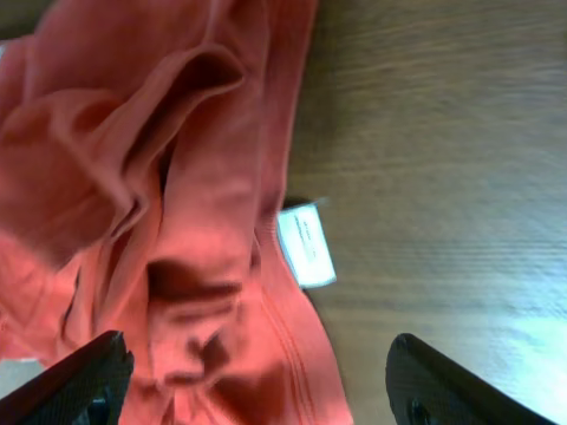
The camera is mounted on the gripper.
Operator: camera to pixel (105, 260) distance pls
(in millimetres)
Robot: 140 mm
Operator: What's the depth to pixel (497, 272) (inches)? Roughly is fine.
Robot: 6 in
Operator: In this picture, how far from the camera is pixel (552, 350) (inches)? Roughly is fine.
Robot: 6 in
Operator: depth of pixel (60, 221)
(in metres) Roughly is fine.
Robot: 0.14 m
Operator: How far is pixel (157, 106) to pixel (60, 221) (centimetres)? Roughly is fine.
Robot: 6 cm
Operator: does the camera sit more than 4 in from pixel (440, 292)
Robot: Yes
